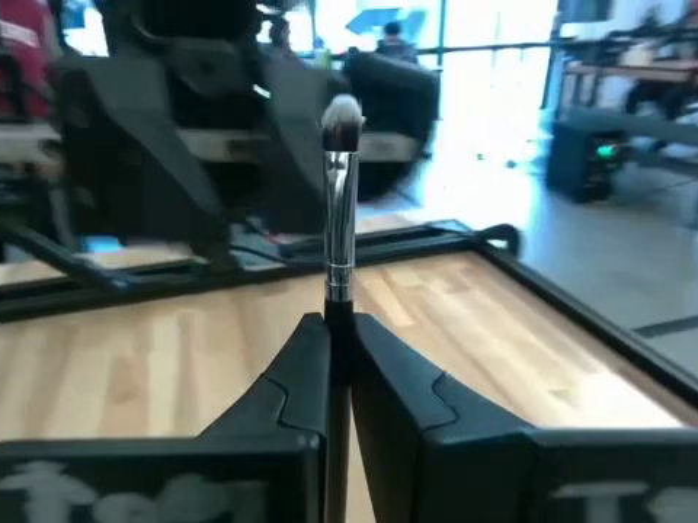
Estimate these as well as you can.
what is distance of the spot at (179, 387) to the camera
In centimetres, please.
about 43.9 cm
I'm trying to figure out if the spot at (211, 404) or the spot at (412, 324) is closer to the camera. Which?
the spot at (211, 404)
What's the depth of the spot at (589, 278) in this frame (centimetres)?
about 239.5 cm
Could you figure out which of the spot at (418, 326) and the spot at (598, 147) is farther away?
the spot at (598, 147)
Would the spot at (605, 417) be more than 19 cm from the camera in this shot? Return a boolean.
true
